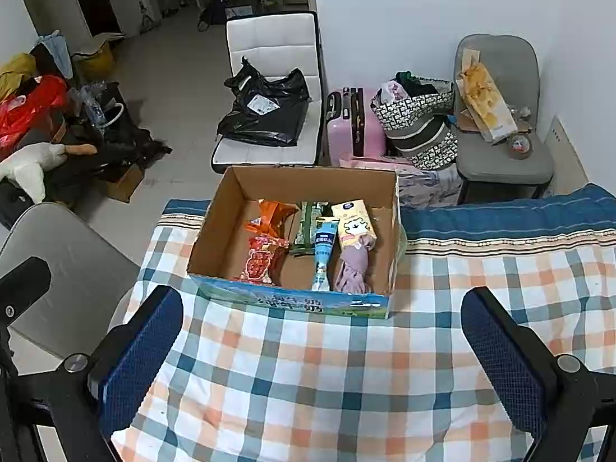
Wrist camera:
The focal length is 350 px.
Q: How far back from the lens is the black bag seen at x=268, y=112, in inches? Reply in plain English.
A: In camera coordinates, the black bag seen at x=268, y=112 has a depth of 54 in.
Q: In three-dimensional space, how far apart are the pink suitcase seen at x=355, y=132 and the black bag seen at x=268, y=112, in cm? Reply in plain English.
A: The straight-line distance between the pink suitcase seen at x=355, y=132 and the black bag seen at x=268, y=112 is 36 cm.
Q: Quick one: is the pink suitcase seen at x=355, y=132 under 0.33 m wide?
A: Yes.
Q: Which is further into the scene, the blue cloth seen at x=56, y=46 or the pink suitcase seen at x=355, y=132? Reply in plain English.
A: Between the pink suitcase seen at x=355, y=132 and the blue cloth seen at x=56, y=46, the one that lies farther from the camera is the blue cloth.
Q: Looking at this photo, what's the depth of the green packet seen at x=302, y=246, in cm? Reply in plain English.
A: The camera sees the green packet seen at x=302, y=246 at a depth of 64 cm.
